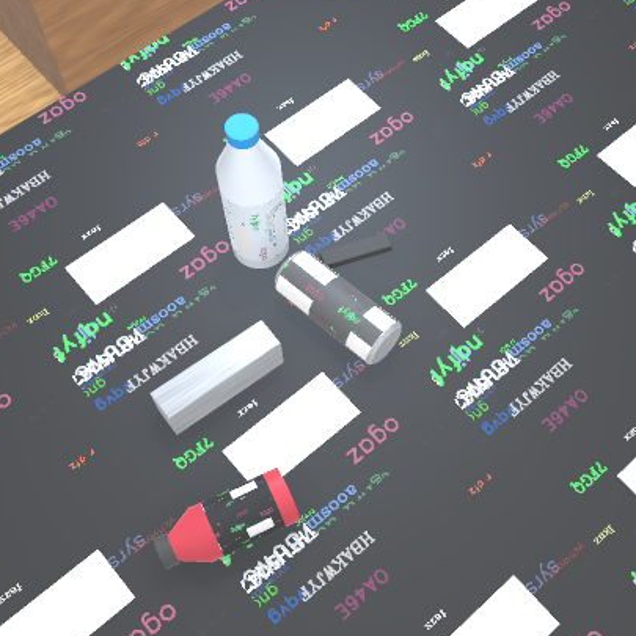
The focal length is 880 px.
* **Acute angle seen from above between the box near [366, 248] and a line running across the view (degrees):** 19
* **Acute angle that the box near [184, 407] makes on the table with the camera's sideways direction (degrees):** 37
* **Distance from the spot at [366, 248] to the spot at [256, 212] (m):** 0.15
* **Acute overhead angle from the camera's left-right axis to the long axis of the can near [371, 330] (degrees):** 42
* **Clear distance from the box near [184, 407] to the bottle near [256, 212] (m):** 0.09
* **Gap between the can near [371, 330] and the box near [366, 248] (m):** 0.01
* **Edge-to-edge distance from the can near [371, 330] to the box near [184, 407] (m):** 0.04
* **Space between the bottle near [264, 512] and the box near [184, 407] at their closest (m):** 0.08
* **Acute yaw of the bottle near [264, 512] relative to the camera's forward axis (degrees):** 68
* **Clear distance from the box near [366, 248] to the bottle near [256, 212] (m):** 0.03
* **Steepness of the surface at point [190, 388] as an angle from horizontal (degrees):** 0
